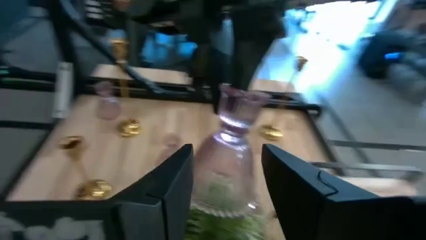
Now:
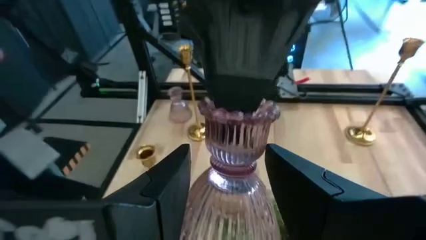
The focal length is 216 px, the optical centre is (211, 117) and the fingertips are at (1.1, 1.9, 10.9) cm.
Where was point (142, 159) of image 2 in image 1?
[67, 149]
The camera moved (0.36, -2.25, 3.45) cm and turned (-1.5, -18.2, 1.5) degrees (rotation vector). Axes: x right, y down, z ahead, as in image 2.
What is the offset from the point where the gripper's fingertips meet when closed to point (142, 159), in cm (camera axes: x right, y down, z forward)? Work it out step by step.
In image 1: (67, 149)
Lens distortion: small
Corrected for the turn = (67, 149) rotated by (1.5, 18.2, -1.5) degrees = (152, 142)
Shift in y = 142 − 159 = -17 px
Pixels from centre = 142 − 117 = 25 px
Depth = (focal length × move down − pixels from centre × move ahead) / shift = (216 × (-2.25) − 25 × 3.45) / (-17) = (-486 − 86.25) / (-17) = -572.25 / (-17) = 33.7 cm
Right of the camera ≈ -10.9 cm
Down from the camera ≈ 6.4 cm
From the fingertips = (right, down, depth) − fingertips = (-10.9, 6.4, 33.7) − (1.1, 1.9, 10.9) = (-12.0, 4.5, 22.8) cm
Would the fingertips close on that exact spot? no
